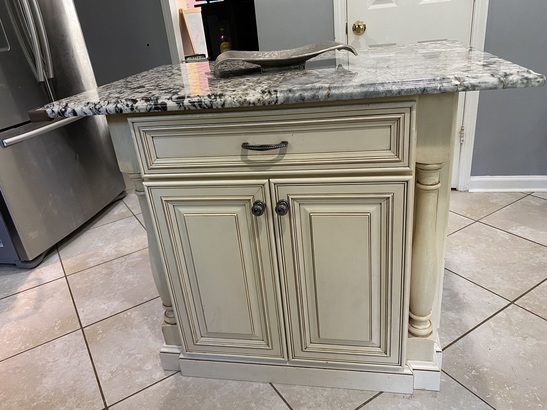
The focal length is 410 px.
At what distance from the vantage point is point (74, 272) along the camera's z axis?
82.9 inches

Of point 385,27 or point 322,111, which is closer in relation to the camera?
point 322,111

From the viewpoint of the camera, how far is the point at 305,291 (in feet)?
3.75

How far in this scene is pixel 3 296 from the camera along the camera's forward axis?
6.46ft

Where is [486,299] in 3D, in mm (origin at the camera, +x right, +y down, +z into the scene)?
(847, 377, 1615)

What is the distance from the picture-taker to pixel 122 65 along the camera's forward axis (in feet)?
12.3

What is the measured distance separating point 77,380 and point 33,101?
147cm

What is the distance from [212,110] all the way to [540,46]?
2029 millimetres

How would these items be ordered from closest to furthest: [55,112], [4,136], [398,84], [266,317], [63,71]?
1. [398,84]
2. [55,112]
3. [266,317]
4. [4,136]
5. [63,71]

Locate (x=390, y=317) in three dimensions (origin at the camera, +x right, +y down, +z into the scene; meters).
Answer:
(0.32, 0.31, 1.12)

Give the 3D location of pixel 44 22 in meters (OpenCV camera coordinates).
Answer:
(-1.26, -1.00, 2.22)

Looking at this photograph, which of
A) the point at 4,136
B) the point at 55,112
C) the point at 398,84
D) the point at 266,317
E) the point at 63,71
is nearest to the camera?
the point at 398,84

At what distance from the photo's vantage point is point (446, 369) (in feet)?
4.35

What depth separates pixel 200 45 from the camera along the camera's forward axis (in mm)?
5043

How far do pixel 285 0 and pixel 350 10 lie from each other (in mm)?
359

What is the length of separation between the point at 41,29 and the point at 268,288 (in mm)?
1940

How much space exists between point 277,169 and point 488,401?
94 centimetres

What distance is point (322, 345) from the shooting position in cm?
122

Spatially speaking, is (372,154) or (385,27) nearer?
(372,154)

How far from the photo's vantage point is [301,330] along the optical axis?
1.20 meters

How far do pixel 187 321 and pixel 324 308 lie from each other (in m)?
0.43

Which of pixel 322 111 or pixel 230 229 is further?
pixel 230 229

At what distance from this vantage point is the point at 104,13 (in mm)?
3586
